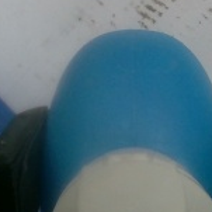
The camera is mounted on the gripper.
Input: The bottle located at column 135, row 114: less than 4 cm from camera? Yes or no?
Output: No
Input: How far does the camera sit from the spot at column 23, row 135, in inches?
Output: 3.3 in
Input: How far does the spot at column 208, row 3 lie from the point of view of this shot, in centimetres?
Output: 36.5 cm
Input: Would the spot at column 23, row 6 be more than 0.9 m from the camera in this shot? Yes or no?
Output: No
